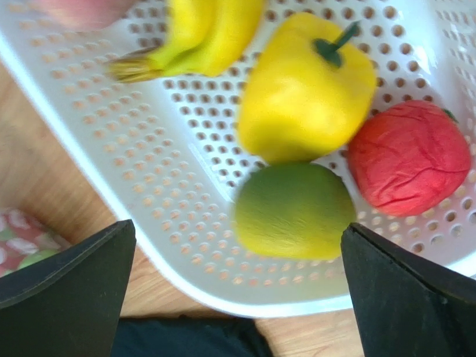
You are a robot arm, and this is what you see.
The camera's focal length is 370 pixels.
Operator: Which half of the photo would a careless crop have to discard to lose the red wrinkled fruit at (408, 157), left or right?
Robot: right
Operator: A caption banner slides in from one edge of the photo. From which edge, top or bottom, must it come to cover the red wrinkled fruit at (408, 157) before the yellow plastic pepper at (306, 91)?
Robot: bottom
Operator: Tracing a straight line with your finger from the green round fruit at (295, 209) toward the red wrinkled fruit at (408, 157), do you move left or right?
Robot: right
